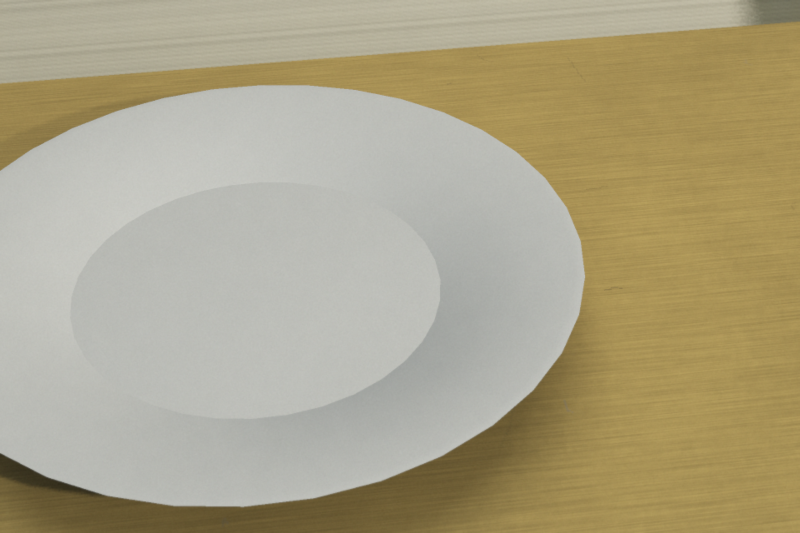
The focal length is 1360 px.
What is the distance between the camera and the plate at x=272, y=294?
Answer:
411mm
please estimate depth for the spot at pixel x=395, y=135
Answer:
462mm
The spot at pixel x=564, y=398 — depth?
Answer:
380mm
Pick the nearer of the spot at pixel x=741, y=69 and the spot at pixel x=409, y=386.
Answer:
the spot at pixel x=409, y=386
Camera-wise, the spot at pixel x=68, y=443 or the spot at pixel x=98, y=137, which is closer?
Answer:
the spot at pixel x=68, y=443
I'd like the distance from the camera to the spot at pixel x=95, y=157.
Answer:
454mm
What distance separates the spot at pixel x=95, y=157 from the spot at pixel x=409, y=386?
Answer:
149mm
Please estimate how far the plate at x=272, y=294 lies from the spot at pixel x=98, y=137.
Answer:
95mm
